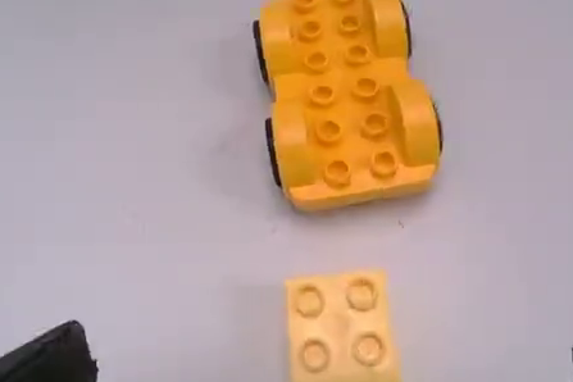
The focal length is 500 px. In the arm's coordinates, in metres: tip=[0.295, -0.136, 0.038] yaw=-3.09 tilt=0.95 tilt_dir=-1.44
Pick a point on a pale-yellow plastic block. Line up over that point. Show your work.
Pale-yellow plastic block: pixel (346, 368)
Going straight down, the gripper lands at: (357, 376)
Gap right in the image ≈ -0.003 m
Gap up in the image ≈ 0.002 m
Image right, in the arm's axes = (cos(yaw), sin(yaw)) = (cos(-3.09), sin(-3.09)) = (-0.999, -0.052)
Image up, in the arm's axes = (-sin(yaw), cos(yaw)) = (0.052, -0.999)
Move = gap right * image right + gap up * image up = -0.003 * (-0.999, -0.052) + 0.002 * (0.052, -0.999) = (0.003, -0.002) m
Goal = tip + move = (0.295, -0.136) + (0.003, -0.002) = (0.298, -0.138) m
Length of the move = sqrt(0.003^2 + (-0.002)^2) = 0.004 m
Lined up to begin with (within 0.02 m)? 0.004 < 0.02, so yes
